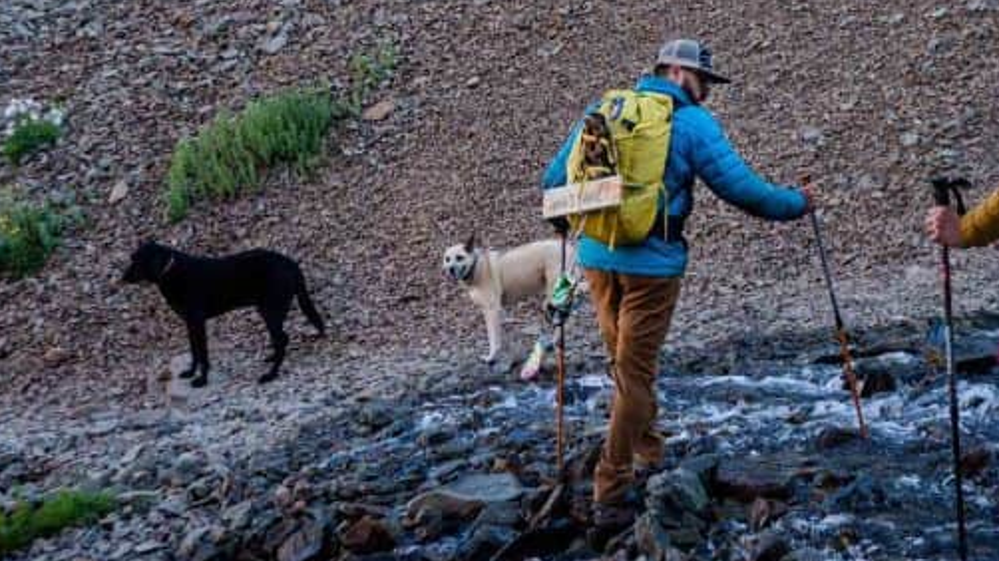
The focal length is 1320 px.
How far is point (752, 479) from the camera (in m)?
5.906
